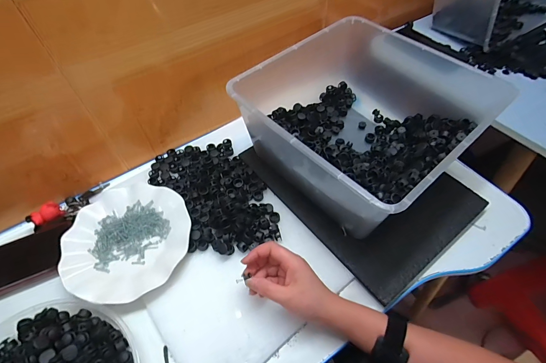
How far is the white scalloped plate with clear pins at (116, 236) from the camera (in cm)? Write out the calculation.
Opposite edges: (60, 243), (188, 243)
True span ≈ 19.2 cm
Apparent span = 188 − 60 = 128 px
Focal length ≈ 300 px
Depth = focal length × true span ÷ apparent span = 300 × 19.2 ÷ 128 = 45.0 cm
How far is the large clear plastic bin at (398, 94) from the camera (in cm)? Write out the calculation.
Opposite edges: (492, 76), (343, 230)
True span ≈ 34.8 cm
Apparent span = √((492 − 343)² + (230 − 76)²) = 214 px
Depth = focal length × true span ÷ apparent span = 300 × 34.8 ÷ 214 = 48.8 cm
